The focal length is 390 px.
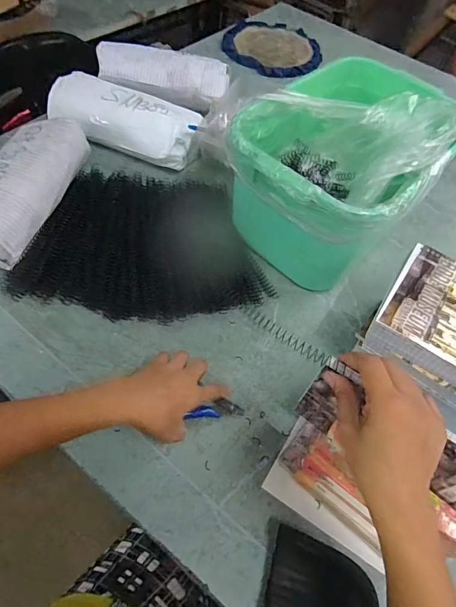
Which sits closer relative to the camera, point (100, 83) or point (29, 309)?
point (29, 309)

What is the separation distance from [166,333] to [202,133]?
39.4 centimetres

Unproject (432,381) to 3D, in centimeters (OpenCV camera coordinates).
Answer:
(23.5, 9.0, 45.0)

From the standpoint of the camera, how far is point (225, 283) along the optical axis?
580mm

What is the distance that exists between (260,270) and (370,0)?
2.103m

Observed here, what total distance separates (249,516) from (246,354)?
196 mm

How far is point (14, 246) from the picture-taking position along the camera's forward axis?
1.761 feet

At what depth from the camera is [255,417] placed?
0.488m

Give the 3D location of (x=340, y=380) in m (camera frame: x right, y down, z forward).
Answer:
(0.095, 0.066, 0.333)

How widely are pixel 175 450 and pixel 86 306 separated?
0.235 metres

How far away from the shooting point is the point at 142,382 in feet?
1.308

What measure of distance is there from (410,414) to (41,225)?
53.8 centimetres

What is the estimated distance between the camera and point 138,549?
20.59 inches

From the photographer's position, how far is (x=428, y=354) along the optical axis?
1.428 ft

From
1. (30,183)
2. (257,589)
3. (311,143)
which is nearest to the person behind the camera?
(257,589)

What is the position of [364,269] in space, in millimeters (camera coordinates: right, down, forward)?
(223, -55, 636)

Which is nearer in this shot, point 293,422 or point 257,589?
point 257,589

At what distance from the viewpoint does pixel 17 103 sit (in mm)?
1181

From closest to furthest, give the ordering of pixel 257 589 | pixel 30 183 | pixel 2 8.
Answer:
1. pixel 257 589
2. pixel 30 183
3. pixel 2 8

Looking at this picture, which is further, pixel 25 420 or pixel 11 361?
pixel 11 361

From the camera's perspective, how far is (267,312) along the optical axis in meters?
0.573

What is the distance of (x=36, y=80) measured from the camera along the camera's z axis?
1176mm

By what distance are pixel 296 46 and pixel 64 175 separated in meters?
0.742
